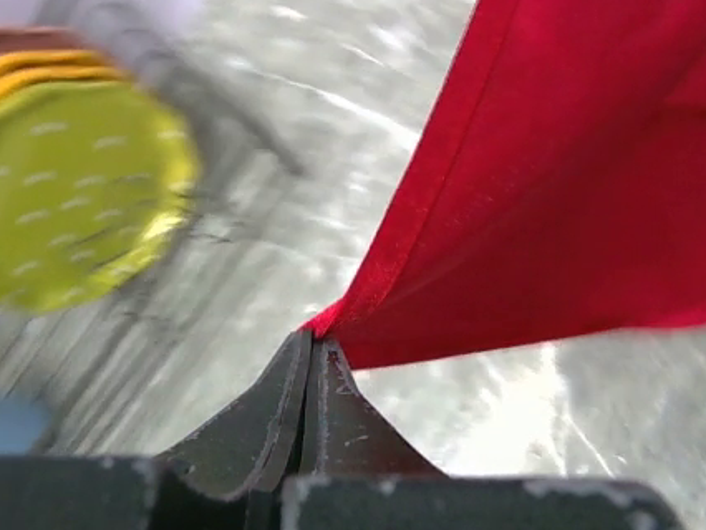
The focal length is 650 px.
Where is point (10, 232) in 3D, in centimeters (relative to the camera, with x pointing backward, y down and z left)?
(-46.4, -2.3, 24.8)

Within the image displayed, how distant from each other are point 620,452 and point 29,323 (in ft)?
1.694

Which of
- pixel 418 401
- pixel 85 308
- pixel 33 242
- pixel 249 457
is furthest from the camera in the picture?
pixel 85 308

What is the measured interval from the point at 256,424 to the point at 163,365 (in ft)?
1.552

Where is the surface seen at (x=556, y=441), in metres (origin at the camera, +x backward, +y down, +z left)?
(-0.402, 0.110, -0.126)

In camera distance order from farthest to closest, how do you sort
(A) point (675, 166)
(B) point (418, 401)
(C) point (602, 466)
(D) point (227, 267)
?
(D) point (227, 267), (B) point (418, 401), (C) point (602, 466), (A) point (675, 166)

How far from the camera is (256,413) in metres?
0.095

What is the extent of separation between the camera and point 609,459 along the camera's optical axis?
1.275 ft

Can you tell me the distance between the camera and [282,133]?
52.9 cm

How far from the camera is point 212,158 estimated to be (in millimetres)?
554

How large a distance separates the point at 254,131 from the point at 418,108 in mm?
143

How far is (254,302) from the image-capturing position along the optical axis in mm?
511

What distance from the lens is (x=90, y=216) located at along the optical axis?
0.497 meters

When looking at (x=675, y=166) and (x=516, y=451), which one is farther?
(x=516, y=451)

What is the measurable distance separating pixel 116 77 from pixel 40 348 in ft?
0.903

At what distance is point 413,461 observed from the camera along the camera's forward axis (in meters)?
0.080

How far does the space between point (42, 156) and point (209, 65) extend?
190mm

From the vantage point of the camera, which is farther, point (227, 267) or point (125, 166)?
point (227, 267)

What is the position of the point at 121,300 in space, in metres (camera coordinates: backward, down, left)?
(-0.568, 0.032, 0.204)

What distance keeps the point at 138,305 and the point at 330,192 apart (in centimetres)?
20.0

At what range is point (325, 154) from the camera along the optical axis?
508 millimetres

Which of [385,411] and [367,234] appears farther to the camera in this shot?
[367,234]

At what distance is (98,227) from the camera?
50.8 centimetres
